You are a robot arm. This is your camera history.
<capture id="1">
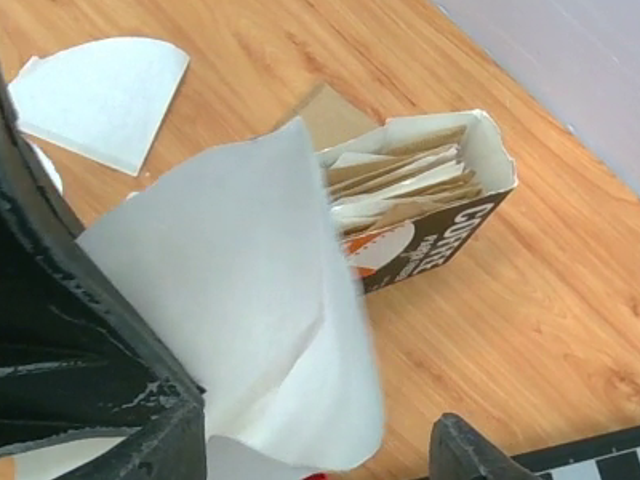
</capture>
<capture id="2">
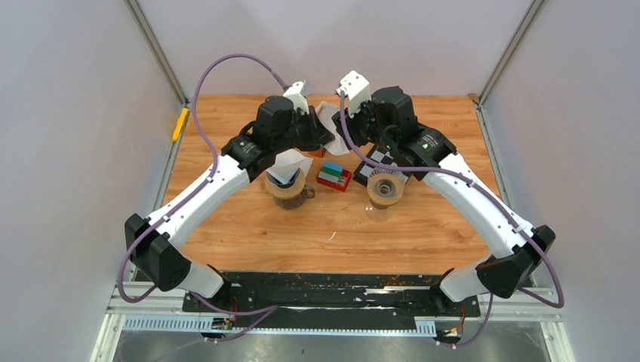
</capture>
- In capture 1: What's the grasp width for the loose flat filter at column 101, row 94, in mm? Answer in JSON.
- {"result_mm": 112}
